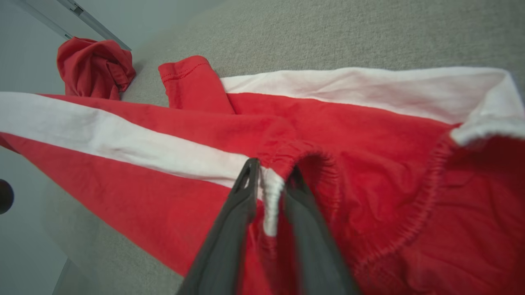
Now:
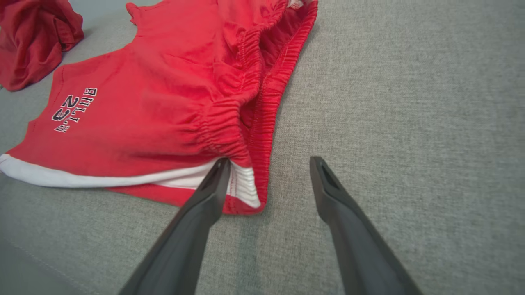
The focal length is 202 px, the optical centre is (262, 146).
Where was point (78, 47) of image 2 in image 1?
[132, 87]
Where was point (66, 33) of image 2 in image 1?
[119, 74]
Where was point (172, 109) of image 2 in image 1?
hidden
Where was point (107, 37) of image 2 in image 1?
[158, 75]
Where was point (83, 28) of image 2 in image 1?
[134, 64]
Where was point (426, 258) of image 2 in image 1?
out of view
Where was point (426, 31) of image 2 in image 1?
out of view
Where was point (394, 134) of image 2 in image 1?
out of view
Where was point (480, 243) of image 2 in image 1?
out of view
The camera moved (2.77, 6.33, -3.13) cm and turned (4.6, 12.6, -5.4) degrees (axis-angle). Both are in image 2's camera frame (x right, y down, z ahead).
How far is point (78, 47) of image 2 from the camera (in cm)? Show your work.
In image 1: (132, 87)
Lens distortion: too large to triangulate
Estimated depth ~ 30.7 cm
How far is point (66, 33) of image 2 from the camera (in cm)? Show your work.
In image 1: (119, 74)
Lens distortion: too large to triangulate
Estimated depth ~ 30.1 cm
